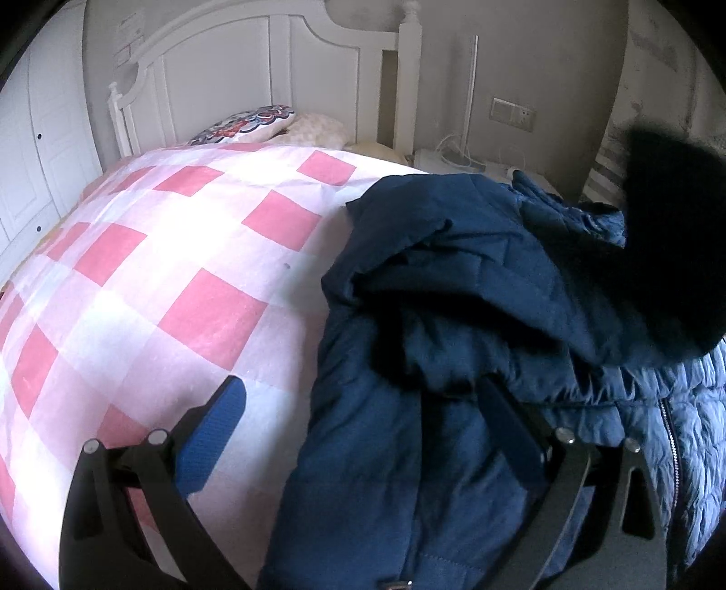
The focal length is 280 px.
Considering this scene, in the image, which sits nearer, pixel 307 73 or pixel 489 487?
pixel 489 487

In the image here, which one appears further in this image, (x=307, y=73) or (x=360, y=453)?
(x=307, y=73)

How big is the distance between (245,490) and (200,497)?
2.7cm

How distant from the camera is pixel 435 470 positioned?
0.111 metres

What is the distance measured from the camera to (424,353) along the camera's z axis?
0.410 ft

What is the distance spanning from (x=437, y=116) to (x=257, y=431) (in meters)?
1.004

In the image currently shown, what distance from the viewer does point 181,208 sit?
201mm

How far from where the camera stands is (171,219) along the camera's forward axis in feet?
0.626

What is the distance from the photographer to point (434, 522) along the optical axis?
94mm

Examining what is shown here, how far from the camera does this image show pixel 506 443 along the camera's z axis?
7.9cm

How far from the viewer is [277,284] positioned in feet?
0.650

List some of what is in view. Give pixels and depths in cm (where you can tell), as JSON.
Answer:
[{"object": "navy padded jacket", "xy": [453, 291]}, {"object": "zip", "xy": [671, 436]}, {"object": "pink-and-white checked duvet", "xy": [172, 272], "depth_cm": 16.9}, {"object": "white headboard", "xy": [253, 68], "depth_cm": 70.6}]

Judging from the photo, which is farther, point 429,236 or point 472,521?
point 429,236

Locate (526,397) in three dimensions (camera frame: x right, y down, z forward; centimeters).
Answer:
(8.4, 5.1, 12.0)

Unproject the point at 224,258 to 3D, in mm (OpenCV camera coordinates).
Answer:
(-106, -31, 197)

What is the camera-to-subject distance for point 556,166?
78.3 centimetres

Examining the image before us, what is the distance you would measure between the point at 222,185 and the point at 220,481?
252 mm

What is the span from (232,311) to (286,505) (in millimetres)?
129
